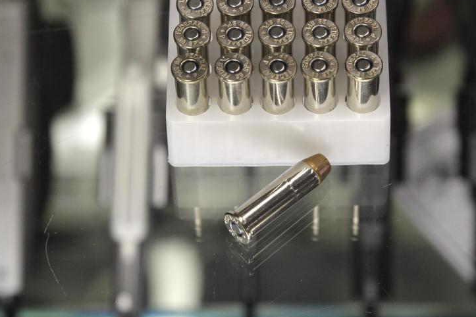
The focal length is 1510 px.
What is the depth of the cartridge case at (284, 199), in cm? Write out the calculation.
Endpoints: (230, 234), (325, 156)
Actual span ≈ 3.8 cm
Span in the image = √((325 - 230)² + (234 - 156)²) = 123 px
Distance = focal length × actual span / span in the image = 1510 × 3.8 / 123 = 46.7 cm
